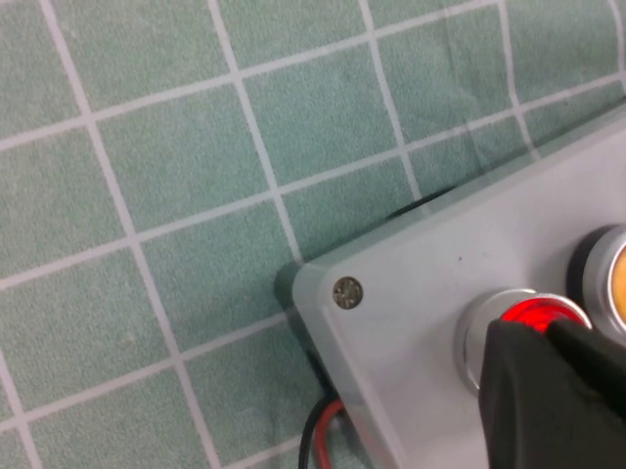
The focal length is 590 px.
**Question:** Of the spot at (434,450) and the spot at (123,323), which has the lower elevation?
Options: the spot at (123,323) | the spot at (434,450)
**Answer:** the spot at (123,323)

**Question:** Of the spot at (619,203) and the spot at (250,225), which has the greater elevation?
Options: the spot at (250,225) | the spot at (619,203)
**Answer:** the spot at (619,203)

